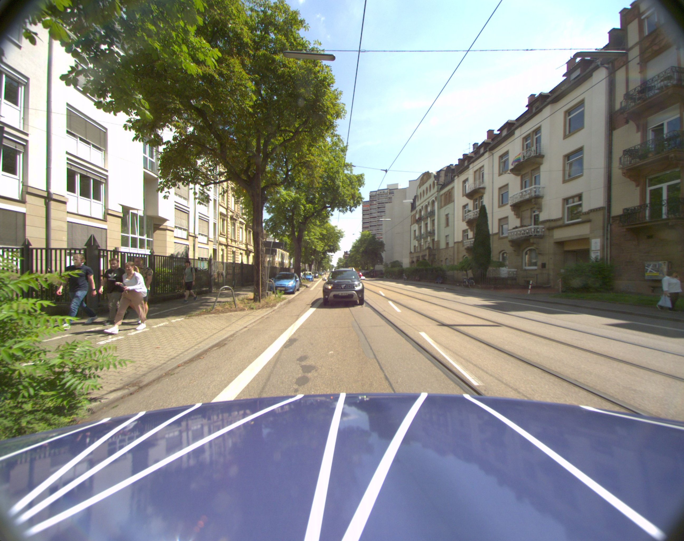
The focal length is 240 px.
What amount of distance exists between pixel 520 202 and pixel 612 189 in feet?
21.2

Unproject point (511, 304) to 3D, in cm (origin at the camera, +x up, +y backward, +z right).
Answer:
(-158, -1211, 847)

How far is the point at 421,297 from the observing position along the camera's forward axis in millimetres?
14809

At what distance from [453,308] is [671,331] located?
5837mm

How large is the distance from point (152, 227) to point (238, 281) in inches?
300

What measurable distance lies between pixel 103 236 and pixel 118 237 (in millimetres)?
887

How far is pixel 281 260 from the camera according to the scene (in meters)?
66.4

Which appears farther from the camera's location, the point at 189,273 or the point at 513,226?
the point at 513,226

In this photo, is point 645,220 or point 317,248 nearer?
point 645,220

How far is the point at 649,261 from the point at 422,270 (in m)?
22.3

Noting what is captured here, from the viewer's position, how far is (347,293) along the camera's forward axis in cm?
1028

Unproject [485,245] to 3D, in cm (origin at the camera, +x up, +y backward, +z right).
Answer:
(246, -2125, 1254)

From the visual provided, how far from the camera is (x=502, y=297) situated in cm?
1589

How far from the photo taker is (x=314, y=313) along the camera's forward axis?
9.37 meters

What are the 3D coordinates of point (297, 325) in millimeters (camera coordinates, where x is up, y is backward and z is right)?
(-1623, -7468, -1435)

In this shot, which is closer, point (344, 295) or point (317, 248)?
point (344, 295)

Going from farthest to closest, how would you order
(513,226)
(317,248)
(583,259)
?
(317,248), (513,226), (583,259)

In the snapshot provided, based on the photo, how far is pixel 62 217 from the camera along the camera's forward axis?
1179cm

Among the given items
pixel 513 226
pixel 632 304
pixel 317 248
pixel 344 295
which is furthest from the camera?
pixel 317 248

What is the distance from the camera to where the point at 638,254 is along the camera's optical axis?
577 inches

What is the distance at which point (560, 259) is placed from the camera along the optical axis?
19.9 metres

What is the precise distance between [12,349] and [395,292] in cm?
1709

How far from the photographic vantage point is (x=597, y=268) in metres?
15.5
